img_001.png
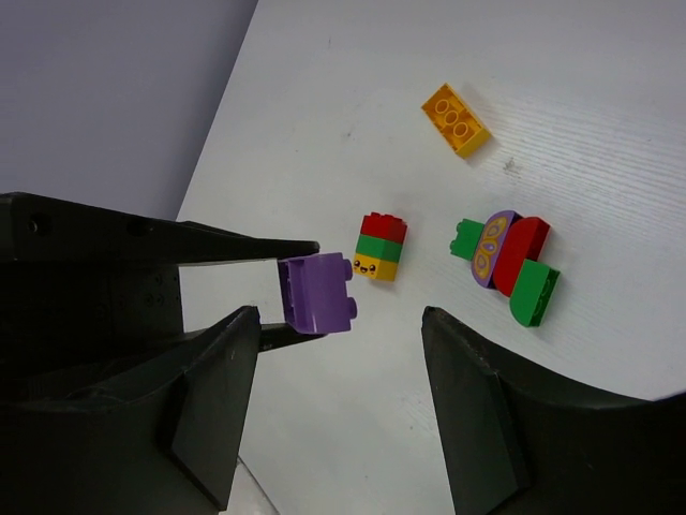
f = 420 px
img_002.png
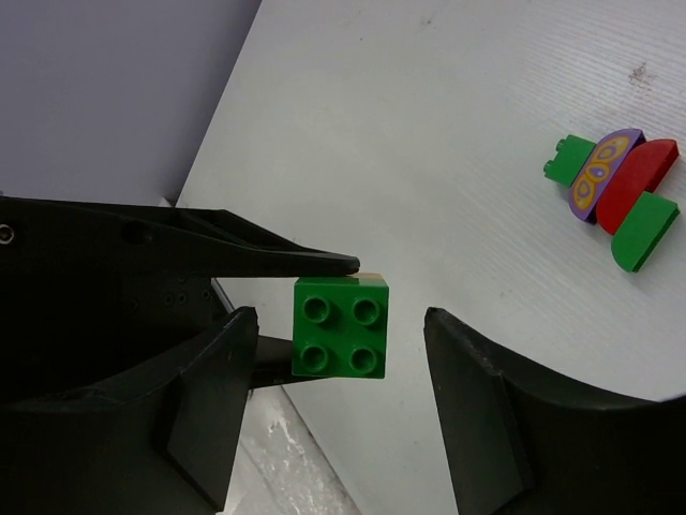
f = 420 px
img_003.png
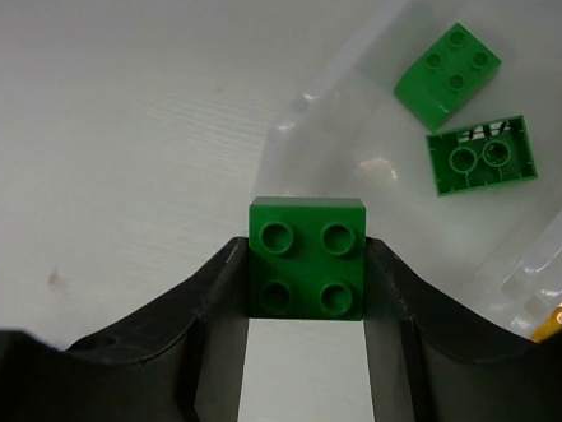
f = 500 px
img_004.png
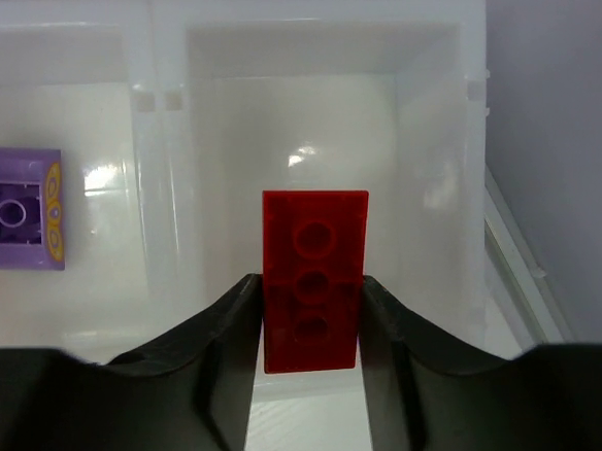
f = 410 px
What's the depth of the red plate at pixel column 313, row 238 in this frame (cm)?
12 centimetres
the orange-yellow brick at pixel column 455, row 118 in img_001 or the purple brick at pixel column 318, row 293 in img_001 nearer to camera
The purple brick
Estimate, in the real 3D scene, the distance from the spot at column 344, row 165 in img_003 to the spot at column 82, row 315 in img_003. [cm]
19 centimetres
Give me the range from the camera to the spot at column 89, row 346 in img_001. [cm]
16 centimetres
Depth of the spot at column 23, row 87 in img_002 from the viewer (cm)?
53 centimetres
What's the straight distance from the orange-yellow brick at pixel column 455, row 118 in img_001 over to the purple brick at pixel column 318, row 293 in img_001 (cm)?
28 centimetres
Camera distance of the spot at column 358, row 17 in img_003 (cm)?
28 centimetres
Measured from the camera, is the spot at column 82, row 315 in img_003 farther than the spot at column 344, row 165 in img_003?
Yes
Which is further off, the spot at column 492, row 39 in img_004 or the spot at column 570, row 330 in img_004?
The spot at column 570, row 330 in img_004
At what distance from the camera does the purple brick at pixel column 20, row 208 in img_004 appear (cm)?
20 centimetres
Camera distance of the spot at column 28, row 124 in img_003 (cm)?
35 centimetres
